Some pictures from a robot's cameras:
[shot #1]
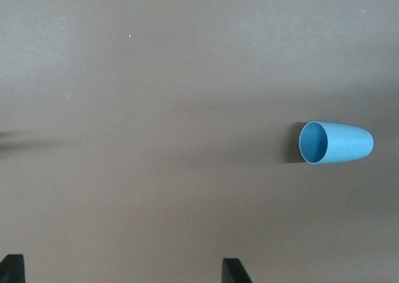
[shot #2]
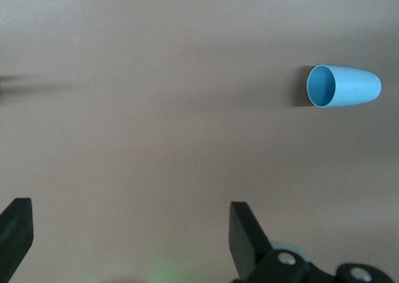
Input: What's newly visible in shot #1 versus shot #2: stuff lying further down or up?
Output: up
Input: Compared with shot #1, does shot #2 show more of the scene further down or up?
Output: down
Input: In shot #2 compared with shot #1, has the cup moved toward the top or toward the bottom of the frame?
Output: toward the top
